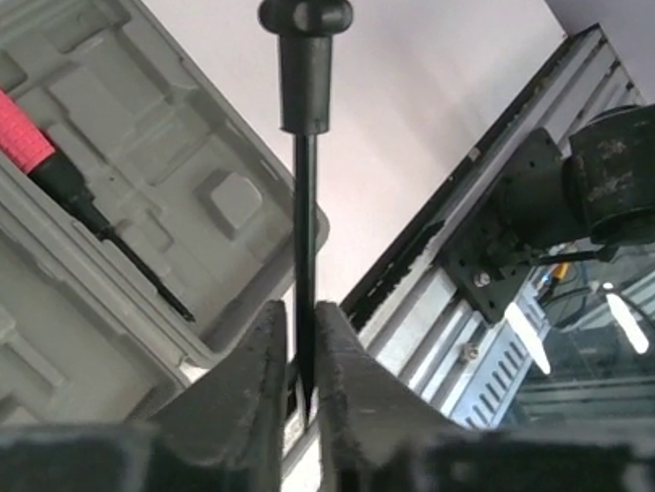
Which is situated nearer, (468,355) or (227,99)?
(227,99)

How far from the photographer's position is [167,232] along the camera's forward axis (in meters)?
0.33

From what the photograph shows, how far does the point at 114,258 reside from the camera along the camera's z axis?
11.70 inches

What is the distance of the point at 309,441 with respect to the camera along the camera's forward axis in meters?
0.36

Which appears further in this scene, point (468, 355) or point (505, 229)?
point (505, 229)

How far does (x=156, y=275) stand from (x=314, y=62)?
0.23 metres

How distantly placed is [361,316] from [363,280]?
2.4cm

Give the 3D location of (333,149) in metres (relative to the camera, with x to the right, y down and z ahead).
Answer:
(0.004, -0.065, 0.428)

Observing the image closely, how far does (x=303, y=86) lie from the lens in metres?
0.11

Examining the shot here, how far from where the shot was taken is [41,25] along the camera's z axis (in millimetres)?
314

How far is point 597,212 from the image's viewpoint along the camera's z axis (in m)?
0.41

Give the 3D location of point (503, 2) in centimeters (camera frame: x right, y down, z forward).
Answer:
(16.9, -23.4, 60.4)

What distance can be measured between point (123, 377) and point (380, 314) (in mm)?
178

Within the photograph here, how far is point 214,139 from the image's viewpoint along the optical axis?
1.181ft

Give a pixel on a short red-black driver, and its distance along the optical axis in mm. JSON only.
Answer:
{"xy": [29, 144], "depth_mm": 284}

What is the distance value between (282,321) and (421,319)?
1.046 feet

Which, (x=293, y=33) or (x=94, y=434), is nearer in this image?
(x=94, y=434)

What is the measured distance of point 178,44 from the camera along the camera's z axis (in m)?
0.35

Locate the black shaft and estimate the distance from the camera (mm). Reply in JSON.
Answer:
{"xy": [304, 198], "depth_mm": 126}
